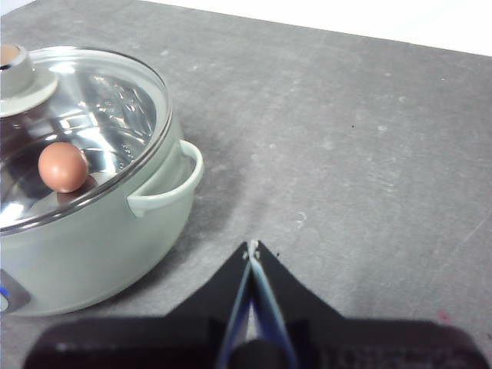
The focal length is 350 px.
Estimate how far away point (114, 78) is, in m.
0.36
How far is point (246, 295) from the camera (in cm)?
11.0
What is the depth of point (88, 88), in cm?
36.4
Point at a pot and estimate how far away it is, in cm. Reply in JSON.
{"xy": [93, 230], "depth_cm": 24.4}
